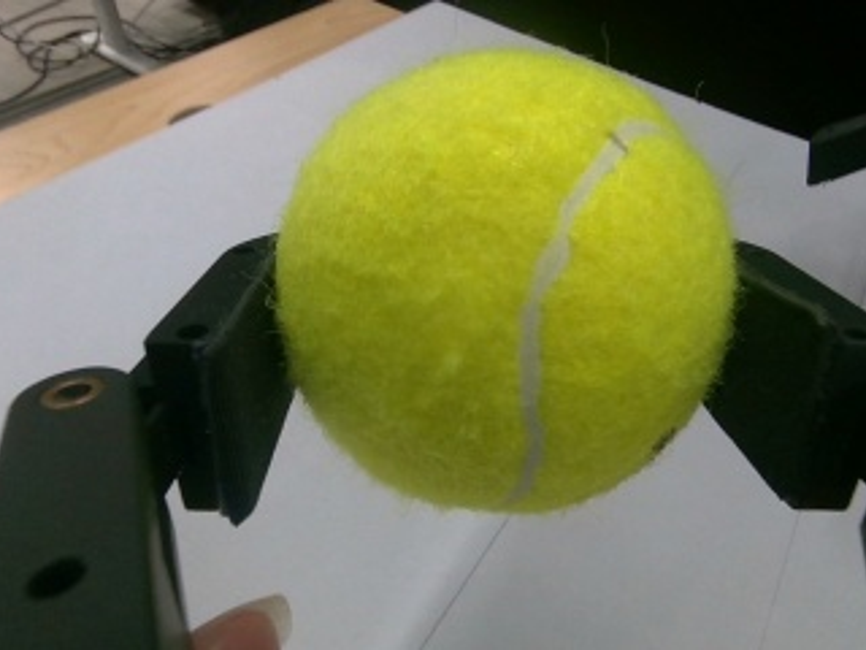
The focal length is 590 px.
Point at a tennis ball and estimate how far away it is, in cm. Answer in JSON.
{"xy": [504, 253], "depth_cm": 5.6}
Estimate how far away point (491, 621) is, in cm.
19.3
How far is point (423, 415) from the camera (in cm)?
6.1
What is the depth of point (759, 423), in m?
0.080
